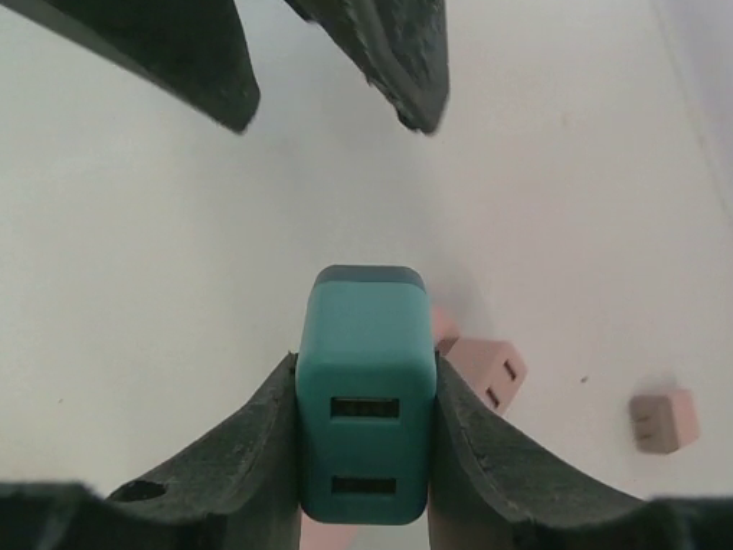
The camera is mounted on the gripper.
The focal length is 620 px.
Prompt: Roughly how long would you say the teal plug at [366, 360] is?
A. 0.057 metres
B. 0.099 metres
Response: A

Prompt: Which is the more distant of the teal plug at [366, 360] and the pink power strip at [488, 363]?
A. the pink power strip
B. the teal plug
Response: A

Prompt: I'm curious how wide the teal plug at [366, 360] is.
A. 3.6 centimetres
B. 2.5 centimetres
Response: B

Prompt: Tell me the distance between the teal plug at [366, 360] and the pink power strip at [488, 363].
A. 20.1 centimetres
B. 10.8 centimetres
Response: A

